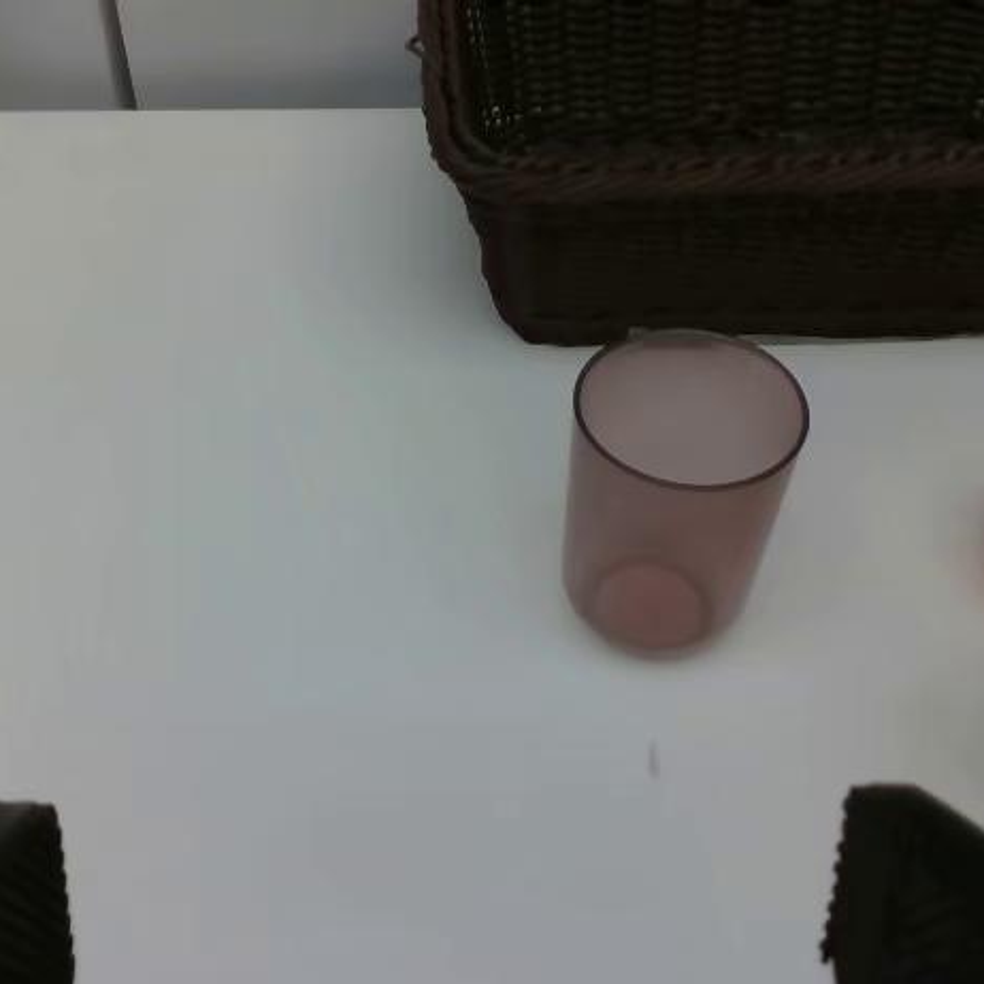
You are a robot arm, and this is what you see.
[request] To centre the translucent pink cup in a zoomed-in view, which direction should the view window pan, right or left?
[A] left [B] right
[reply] [B] right
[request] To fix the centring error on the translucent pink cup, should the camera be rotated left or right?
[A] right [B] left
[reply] [A] right
